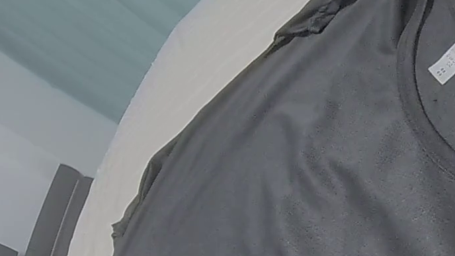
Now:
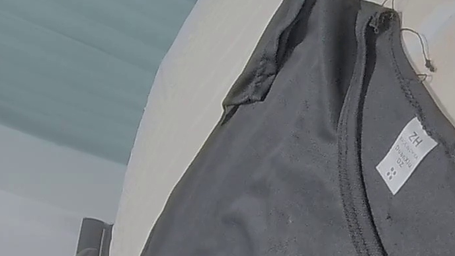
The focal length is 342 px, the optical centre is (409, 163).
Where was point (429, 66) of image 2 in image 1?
out of view
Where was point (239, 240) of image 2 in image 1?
[277, 136]
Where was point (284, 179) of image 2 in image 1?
[337, 84]
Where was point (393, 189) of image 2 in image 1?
[442, 81]
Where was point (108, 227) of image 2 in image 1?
[85, 175]
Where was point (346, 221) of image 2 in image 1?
[398, 103]
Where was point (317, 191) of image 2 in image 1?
[372, 87]
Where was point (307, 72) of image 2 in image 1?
[369, 11]
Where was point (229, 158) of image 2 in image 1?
[272, 78]
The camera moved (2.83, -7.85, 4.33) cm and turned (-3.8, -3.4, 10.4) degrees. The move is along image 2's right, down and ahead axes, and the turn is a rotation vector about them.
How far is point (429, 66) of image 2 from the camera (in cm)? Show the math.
Same point in image 1: out of view, so can't triangulate
Depth by eye ~ 16.4 cm
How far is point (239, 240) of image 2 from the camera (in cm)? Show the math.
Same point in image 1: (277, 136)
Lens distortion: too large to triangulate
Depth by eye ~ 23.3 cm
